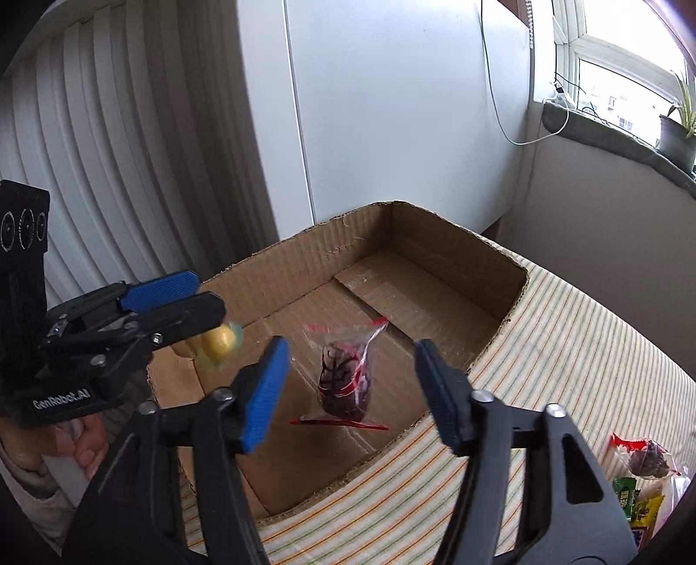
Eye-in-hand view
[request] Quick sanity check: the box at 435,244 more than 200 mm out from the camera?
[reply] yes
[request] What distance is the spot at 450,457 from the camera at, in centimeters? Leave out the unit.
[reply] 13.5
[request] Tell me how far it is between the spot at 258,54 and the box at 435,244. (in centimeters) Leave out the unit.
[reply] 21.9
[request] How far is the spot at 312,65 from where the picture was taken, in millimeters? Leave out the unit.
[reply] 157
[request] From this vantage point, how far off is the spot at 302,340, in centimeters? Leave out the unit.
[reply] 21.2
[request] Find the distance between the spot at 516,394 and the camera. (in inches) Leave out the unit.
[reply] 6.3
